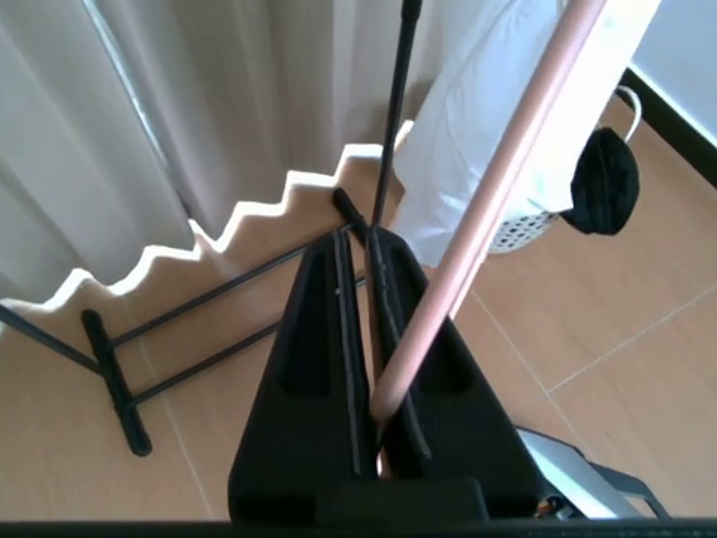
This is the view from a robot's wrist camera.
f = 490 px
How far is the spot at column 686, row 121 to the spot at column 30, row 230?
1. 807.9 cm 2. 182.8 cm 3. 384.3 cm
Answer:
2. 182.8 cm
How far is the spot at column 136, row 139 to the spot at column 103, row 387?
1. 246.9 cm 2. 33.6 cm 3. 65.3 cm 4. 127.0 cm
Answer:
3. 65.3 cm
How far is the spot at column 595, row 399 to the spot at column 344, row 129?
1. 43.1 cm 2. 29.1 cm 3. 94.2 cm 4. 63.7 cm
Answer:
3. 94.2 cm
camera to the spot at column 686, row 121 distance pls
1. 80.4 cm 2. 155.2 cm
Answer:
2. 155.2 cm
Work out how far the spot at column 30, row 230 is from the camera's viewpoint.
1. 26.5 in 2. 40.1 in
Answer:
2. 40.1 in
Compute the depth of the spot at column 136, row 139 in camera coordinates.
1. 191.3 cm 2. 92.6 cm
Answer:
2. 92.6 cm
